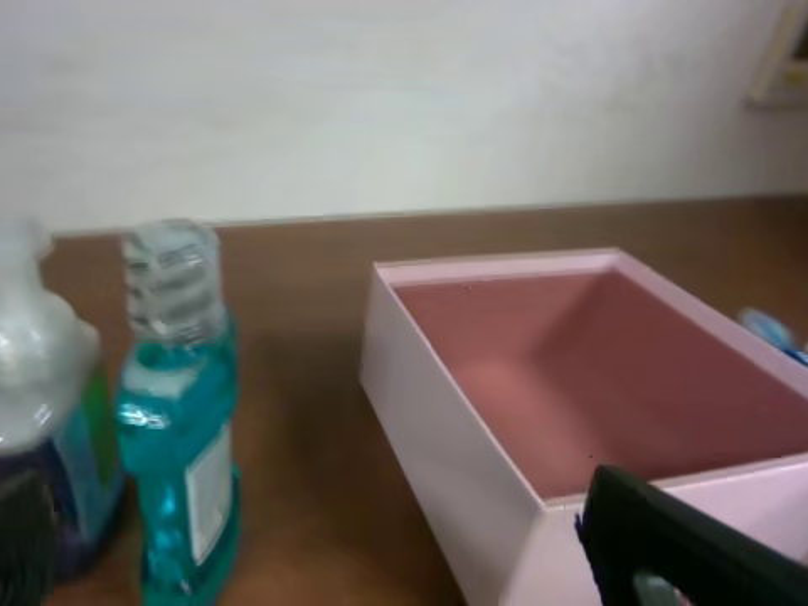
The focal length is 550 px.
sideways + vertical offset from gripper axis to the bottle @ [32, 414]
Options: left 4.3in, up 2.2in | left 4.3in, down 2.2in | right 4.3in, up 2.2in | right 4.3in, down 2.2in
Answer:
left 4.3in, down 2.2in
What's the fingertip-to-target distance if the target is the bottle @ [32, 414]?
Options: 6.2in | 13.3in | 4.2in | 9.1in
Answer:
6.2in
